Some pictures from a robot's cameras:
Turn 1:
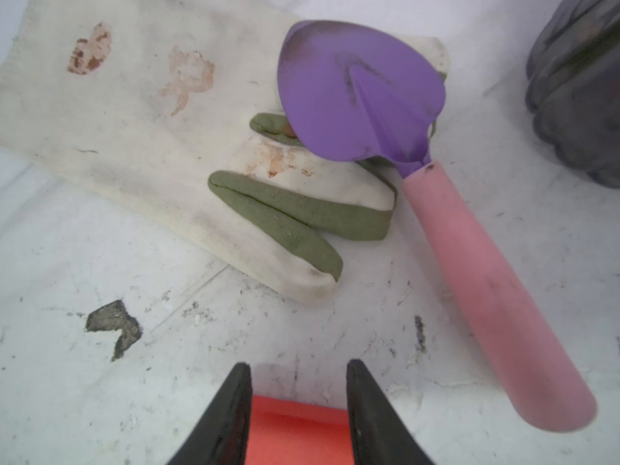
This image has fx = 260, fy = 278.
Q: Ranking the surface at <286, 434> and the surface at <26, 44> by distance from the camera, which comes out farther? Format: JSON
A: {"estimate": "surface at <26, 44>"}
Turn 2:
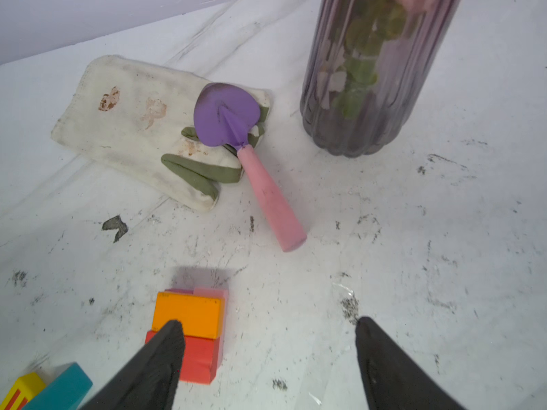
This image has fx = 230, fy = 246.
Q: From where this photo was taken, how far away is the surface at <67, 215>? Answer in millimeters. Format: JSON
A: {"estimate_mm": 263}
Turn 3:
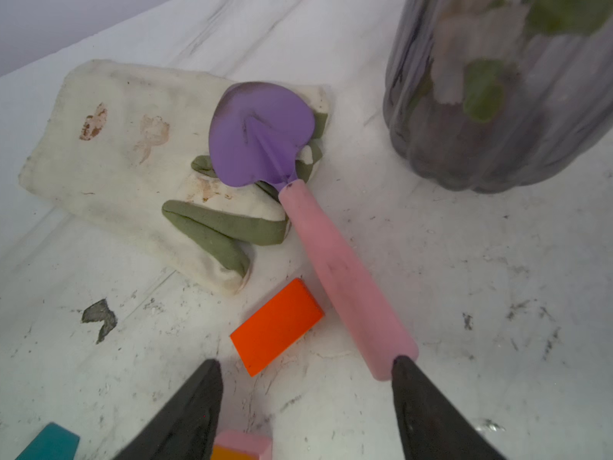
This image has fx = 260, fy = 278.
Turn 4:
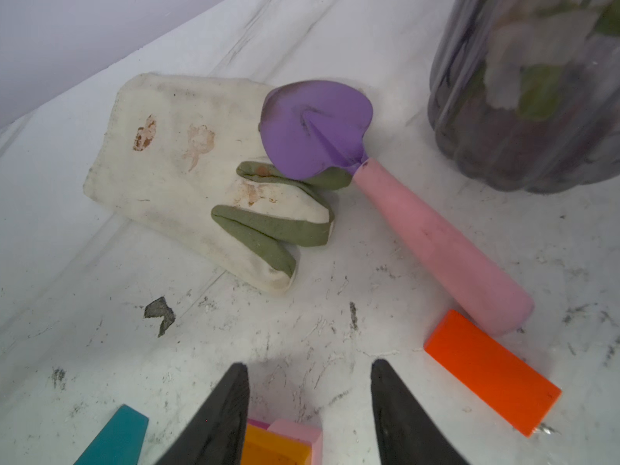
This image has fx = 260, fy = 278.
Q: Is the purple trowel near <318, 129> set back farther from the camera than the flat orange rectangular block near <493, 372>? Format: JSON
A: {"estimate": true}
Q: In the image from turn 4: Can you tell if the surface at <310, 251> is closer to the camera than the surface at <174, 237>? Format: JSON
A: {"estimate": true}
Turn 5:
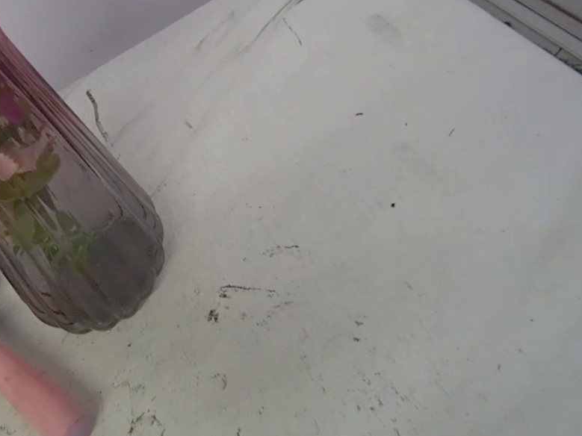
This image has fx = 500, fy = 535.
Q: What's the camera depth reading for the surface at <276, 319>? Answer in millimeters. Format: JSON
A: {"estimate_mm": 298}
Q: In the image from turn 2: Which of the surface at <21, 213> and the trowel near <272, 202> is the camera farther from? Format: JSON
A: {"estimate": "surface at <21, 213>"}
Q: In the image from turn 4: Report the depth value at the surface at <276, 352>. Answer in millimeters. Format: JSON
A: {"estimate_mm": 173}
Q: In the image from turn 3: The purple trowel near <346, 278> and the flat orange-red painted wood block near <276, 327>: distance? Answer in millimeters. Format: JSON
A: {"estimate_mm": 49}
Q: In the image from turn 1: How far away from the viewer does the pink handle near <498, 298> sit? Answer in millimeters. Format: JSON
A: {"estimate_mm": 101}
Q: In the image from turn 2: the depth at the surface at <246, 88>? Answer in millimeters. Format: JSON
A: {"estimate_mm": 267}
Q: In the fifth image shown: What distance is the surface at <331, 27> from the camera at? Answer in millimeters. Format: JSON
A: {"estimate_mm": 418}
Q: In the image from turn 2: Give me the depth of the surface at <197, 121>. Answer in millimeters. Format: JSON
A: {"estimate_mm": 248}
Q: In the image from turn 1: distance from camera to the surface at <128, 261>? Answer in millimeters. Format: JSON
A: {"estimate_mm": 139}
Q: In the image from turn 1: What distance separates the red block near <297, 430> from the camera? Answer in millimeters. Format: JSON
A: {"estimate_mm": 111}
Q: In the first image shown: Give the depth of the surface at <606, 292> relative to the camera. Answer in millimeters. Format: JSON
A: {"estimate_mm": 126}
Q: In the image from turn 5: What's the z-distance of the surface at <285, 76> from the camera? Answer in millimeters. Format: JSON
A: {"estimate_mm": 398}
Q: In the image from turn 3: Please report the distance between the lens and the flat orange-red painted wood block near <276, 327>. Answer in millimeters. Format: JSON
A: {"estimate_mm": 144}
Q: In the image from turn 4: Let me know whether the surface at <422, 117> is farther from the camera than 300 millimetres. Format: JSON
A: {"estimate": false}
